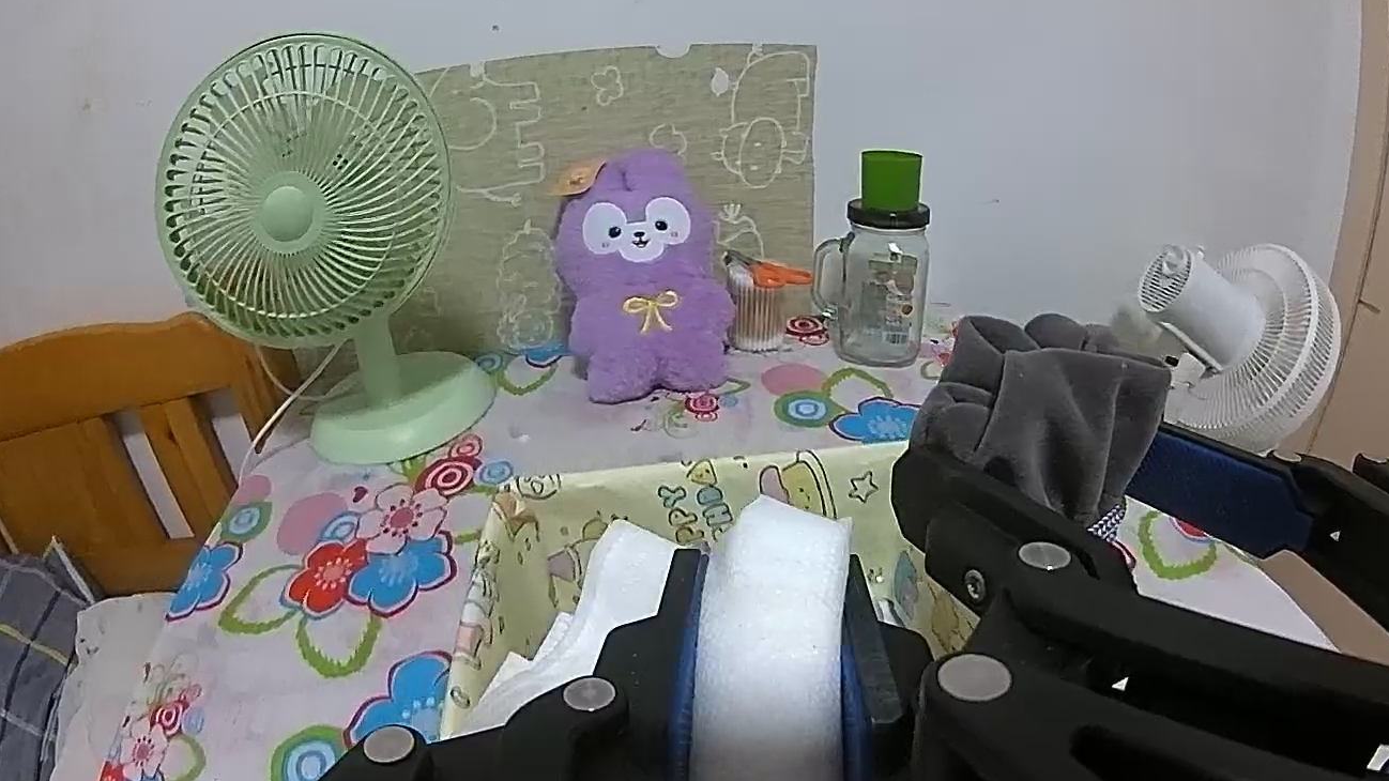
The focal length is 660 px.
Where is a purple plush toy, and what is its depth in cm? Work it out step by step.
Position in the image: (654, 316)
Edges: (568, 286), (711, 263)
Apparent size = sqrt((711 - 568)**2 + (286 - 263)**2) = 145 px
Real size ~ 12.1 cm
Depth = focal length * real size / apparent size = 660 * 12.1 / 145 = 55.1 cm
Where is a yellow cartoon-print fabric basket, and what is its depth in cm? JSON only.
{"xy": [547, 523], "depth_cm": 27.5}
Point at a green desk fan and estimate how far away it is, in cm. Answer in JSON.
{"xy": [303, 171], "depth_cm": 31.0}
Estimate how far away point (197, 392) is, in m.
0.523
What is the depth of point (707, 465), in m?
0.279
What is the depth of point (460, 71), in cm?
49.5
